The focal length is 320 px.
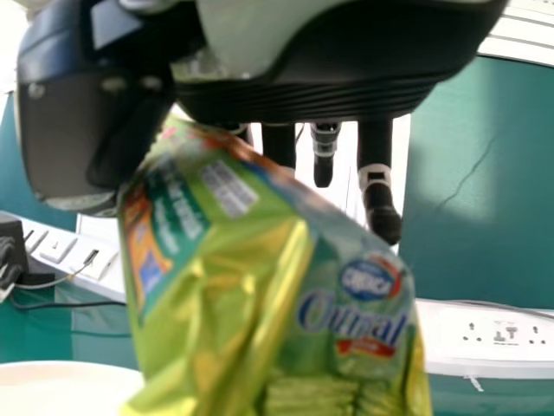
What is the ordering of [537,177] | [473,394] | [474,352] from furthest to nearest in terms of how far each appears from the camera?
[537,177]
[474,352]
[473,394]

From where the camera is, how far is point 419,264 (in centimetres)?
52.7

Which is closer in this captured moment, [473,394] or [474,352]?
[473,394]

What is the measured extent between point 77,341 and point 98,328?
51 mm

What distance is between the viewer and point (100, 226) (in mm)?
687

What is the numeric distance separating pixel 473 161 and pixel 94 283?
29.75 inches

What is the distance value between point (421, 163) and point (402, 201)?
0.074m

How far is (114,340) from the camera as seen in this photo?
0.413m

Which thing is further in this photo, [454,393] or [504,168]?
[504,168]

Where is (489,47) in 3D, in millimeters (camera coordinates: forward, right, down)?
(490, 343, -285)

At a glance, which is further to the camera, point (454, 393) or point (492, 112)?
point (492, 112)

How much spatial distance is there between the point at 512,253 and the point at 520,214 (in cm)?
6.8

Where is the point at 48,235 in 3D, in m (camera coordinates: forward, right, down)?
(0.693, -0.662, 0.083)

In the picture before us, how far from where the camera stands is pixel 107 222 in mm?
678

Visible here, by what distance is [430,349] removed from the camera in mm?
428

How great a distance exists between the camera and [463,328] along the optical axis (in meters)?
0.440

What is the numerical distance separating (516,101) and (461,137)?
0.126 meters

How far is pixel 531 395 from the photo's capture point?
32.2 cm

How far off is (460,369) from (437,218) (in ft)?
0.815

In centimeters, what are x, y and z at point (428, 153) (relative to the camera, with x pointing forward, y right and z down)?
(53.7, 22.3, -8.7)

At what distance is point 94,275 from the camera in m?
0.583

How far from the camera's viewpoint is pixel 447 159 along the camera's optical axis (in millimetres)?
527

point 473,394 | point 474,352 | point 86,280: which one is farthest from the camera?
point 86,280
